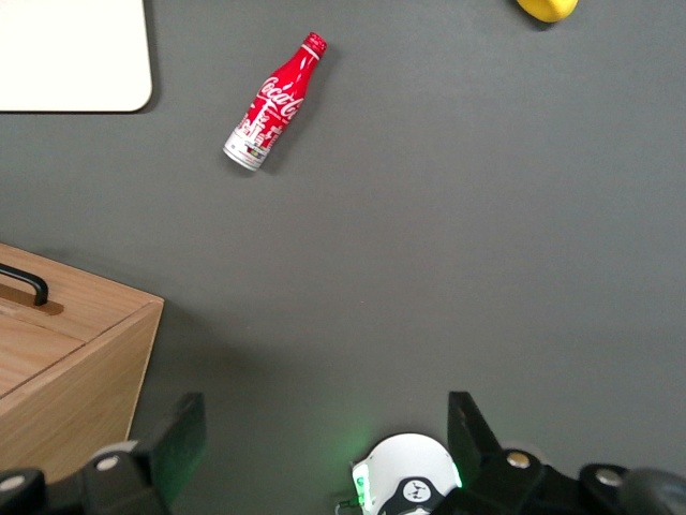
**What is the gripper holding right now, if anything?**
Nothing, it's empty.

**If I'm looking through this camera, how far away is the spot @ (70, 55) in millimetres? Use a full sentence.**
In camera coordinates, the spot @ (70, 55) has a depth of 544 millimeters.

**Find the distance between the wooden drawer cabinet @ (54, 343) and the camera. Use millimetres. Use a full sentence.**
The wooden drawer cabinet @ (54, 343) is at a depth of 439 millimeters.

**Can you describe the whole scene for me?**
A plain grey surface holds a red and white Coca-Cola bottle, with part of a white rounded-corner object at the top left and a bit of something yellow at the top edge. A wooden box-like cabinet with a black handle is on the left. Black gripper fingers show along the bottom, near a white rounded device with a green glow.

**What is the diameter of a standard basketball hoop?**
18 inches (about 46 cm).

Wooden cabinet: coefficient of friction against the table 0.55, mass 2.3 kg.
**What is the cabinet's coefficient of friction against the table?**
The cabinet's coefficient of friction against the table is 0.55.

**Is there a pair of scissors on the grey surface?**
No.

